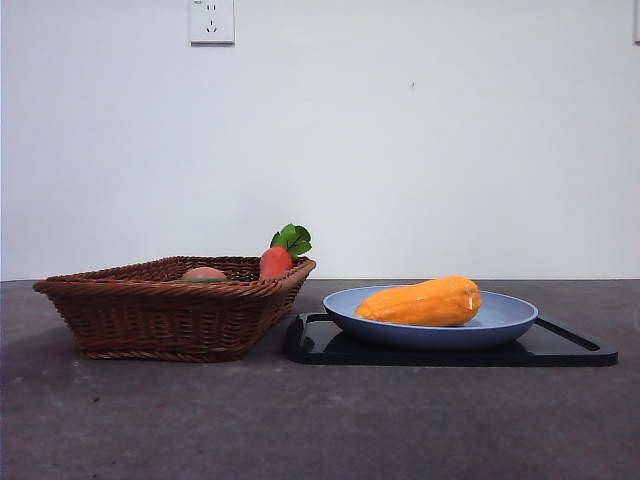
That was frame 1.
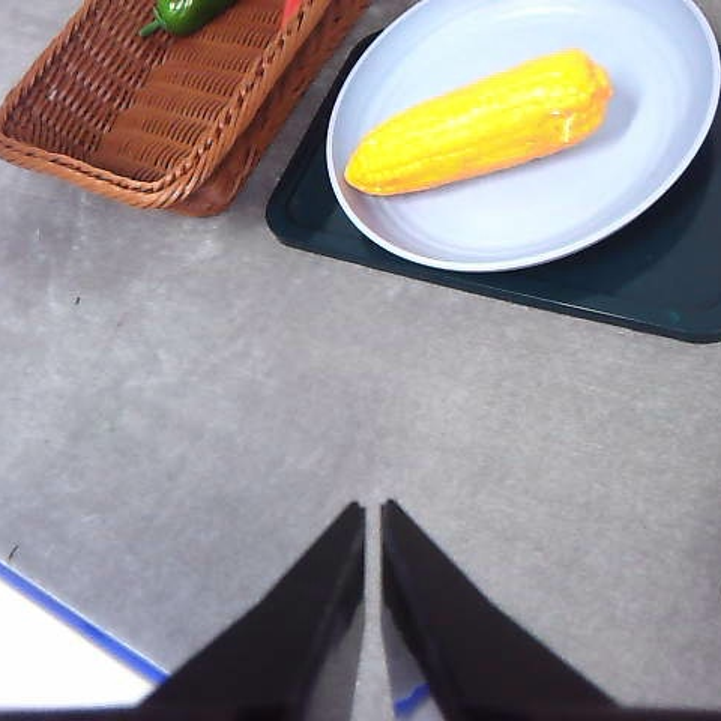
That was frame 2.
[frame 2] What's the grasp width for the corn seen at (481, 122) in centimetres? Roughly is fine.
4 cm
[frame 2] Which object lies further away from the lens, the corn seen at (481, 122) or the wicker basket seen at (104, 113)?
the wicker basket
